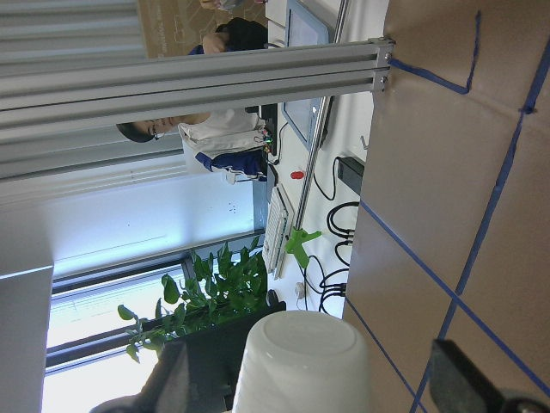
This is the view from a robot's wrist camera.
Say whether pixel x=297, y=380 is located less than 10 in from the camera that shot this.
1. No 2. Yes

2. Yes

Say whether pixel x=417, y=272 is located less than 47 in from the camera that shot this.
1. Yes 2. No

1. Yes

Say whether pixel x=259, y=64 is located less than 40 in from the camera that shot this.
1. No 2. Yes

2. Yes

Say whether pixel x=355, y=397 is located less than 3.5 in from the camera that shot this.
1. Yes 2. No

2. No

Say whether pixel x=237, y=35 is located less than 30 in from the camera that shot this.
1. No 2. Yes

1. No

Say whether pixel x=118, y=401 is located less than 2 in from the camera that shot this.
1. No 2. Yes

1. No

